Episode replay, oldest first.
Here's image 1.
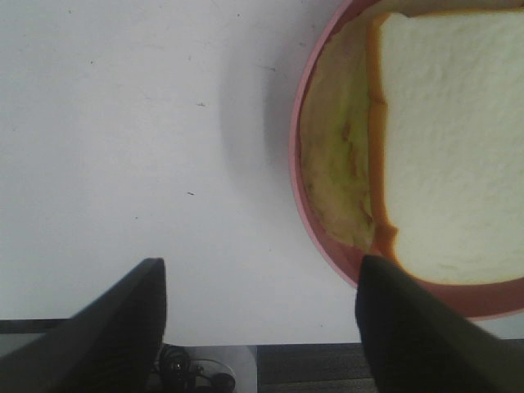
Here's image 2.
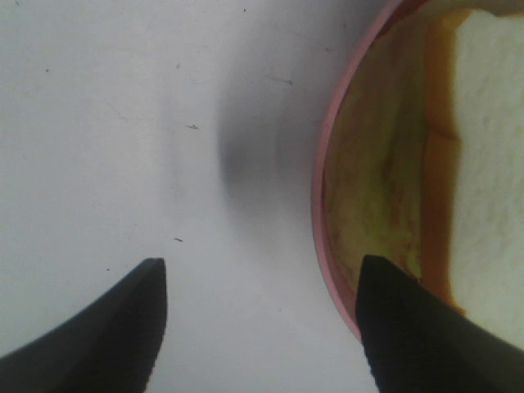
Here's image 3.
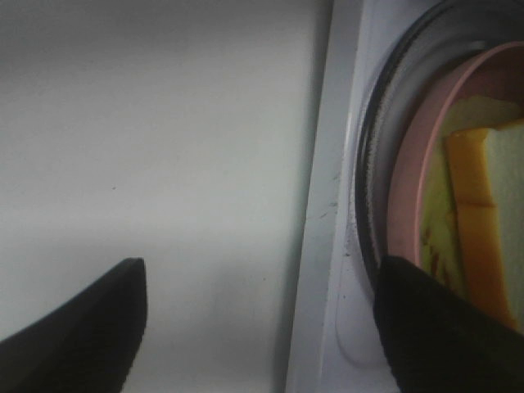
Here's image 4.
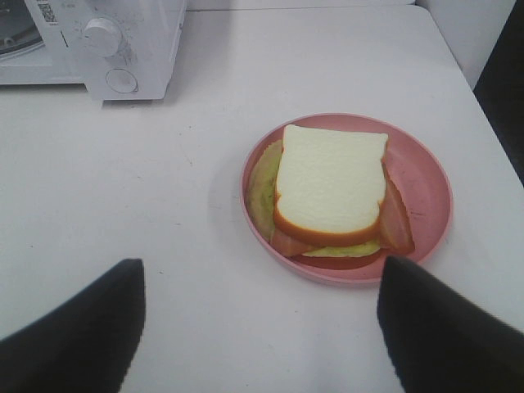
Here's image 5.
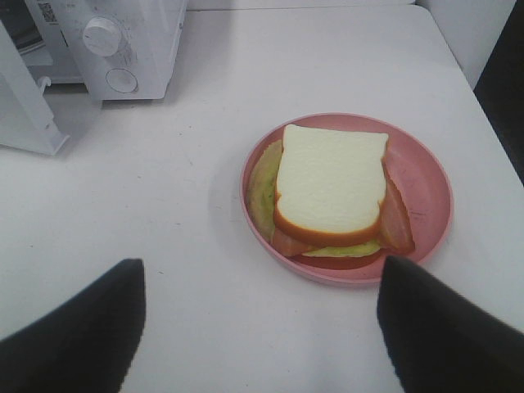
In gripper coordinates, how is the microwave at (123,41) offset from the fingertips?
5.7 inches to the left, then 2.2 inches up, then 15.0 inches forward
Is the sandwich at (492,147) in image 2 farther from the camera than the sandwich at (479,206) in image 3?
no
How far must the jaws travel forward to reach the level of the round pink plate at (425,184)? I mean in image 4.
11.6 inches
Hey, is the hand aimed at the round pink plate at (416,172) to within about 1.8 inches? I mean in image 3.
no
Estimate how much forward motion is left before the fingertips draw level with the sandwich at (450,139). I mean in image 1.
3.2 inches
